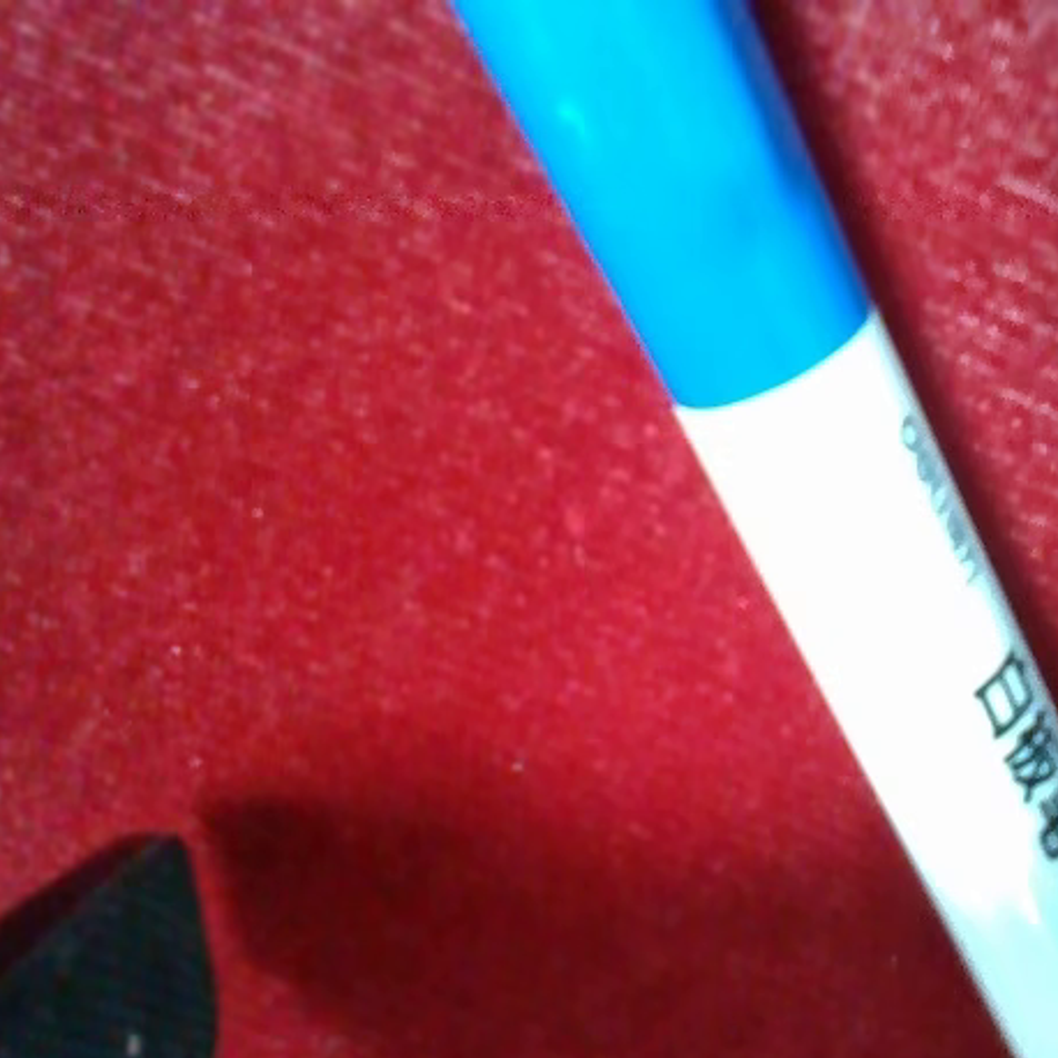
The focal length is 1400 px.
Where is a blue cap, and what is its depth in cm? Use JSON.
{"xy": [652, 114], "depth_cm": 8.5}
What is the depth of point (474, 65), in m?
0.095
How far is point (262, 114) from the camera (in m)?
0.097
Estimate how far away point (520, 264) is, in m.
0.102
